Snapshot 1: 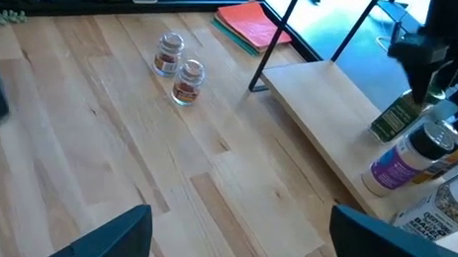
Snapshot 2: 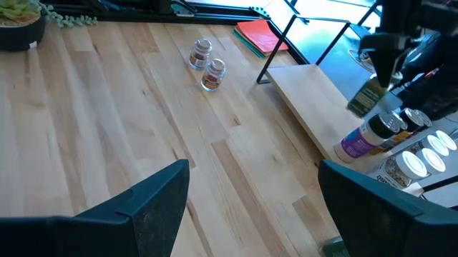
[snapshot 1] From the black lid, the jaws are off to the left as seen in the photo.
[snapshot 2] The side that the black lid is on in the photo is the right.
